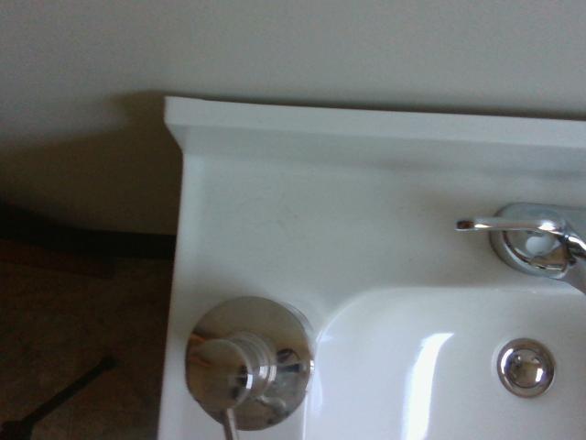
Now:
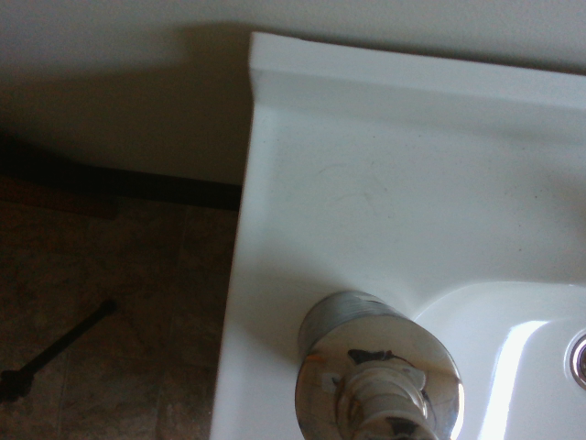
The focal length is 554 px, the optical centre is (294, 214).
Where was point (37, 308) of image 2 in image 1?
[42, 368]
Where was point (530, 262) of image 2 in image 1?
[419, 269]
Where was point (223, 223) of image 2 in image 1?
hidden
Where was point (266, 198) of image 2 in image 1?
[198, 229]
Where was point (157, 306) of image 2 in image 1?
[154, 359]
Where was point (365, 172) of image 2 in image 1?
[278, 204]
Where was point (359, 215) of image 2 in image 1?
[275, 239]
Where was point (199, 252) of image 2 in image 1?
hidden
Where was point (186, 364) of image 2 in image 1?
hidden
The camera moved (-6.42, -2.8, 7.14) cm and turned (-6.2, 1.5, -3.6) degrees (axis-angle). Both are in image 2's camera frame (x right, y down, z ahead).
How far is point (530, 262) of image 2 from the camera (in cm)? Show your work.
Match in image 1: (419, 269)
Lens distortion: small
Corrected for the turn = (419, 269) rotated by (6.2, -1.5, 3.6) degrees = (401, 216)
Parallax in x = 401 - 530 = -129 px
Pixels from centre = 401 - 294 = 107 px
Depth = (focal length * move right - pixels from centre * move ahead) / parallax = (554 * (-6.42) - 107 * 7.14) / (-129) = (-3556.68 - 763.98) / (-129) = -4320.66 / (-129) = 33.5 cm
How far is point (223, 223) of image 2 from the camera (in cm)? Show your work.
Match in image 1: hidden, so can't triangulate
Depth by eye ~ 112.8 cm
